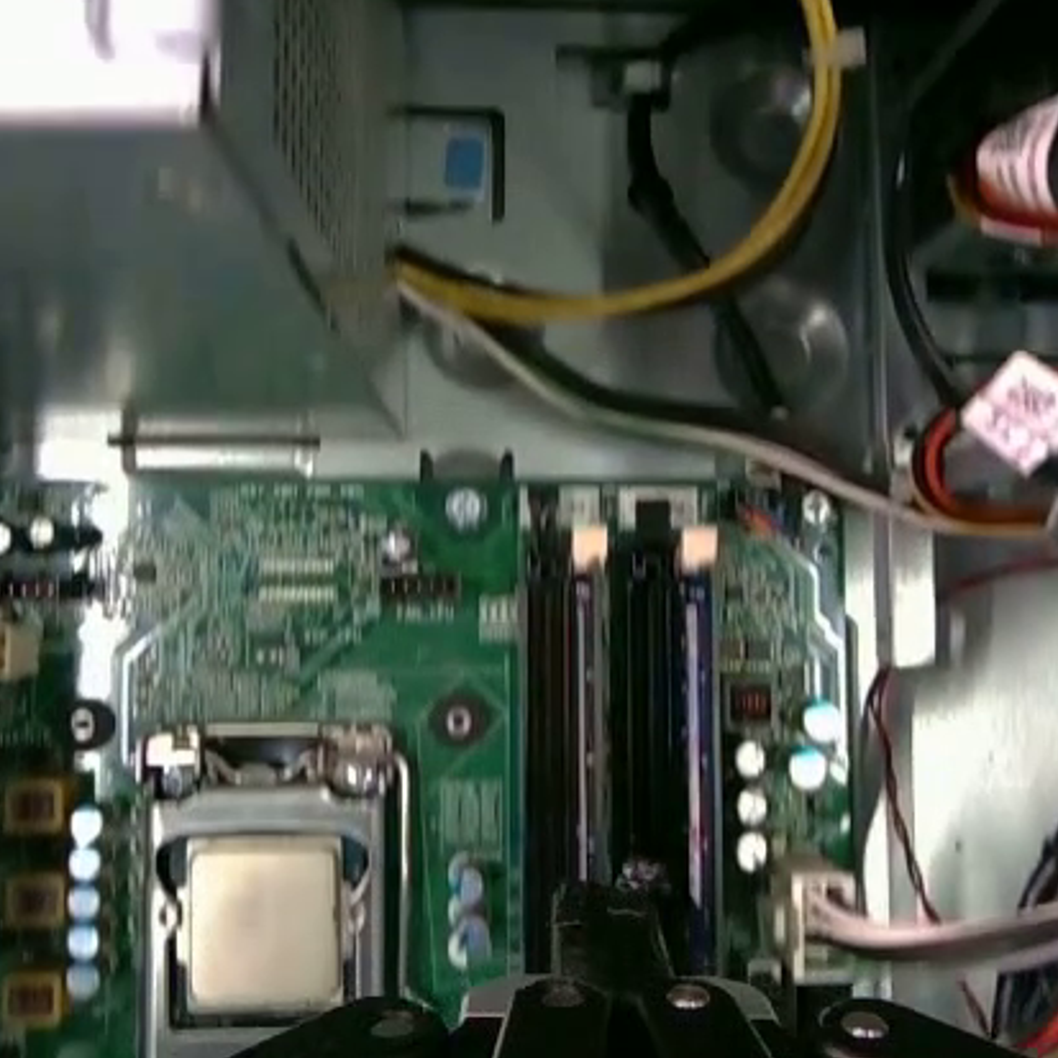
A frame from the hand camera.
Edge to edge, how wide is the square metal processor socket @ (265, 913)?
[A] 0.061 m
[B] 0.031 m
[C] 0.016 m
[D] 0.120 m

B

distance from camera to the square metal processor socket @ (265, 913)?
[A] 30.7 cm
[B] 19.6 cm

B

